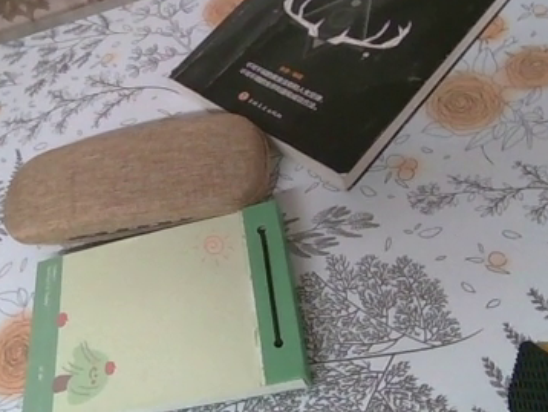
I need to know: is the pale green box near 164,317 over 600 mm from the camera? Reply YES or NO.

NO

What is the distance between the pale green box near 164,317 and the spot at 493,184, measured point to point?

~177 mm

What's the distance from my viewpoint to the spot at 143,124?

~340 mm

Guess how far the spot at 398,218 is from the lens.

~313 mm

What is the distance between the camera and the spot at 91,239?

~343 mm

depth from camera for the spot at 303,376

~271 mm

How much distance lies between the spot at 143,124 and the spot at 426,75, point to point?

~161 mm

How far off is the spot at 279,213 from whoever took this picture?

~314 mm

